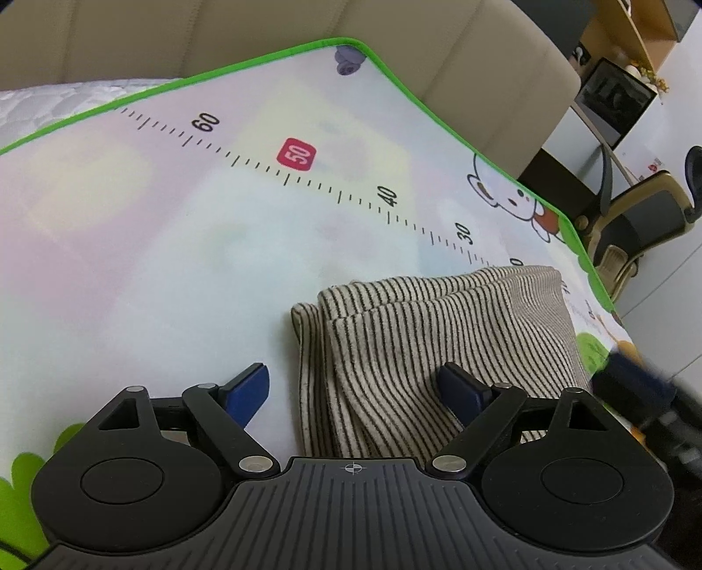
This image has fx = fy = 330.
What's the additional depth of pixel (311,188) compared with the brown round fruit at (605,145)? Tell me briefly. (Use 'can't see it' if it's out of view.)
can't see it

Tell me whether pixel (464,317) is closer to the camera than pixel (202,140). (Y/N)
Y.

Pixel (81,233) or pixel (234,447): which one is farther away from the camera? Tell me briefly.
The farther one is pixel (81,233).

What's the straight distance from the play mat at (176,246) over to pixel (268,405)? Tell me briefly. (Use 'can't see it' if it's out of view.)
Around 4.4 in.

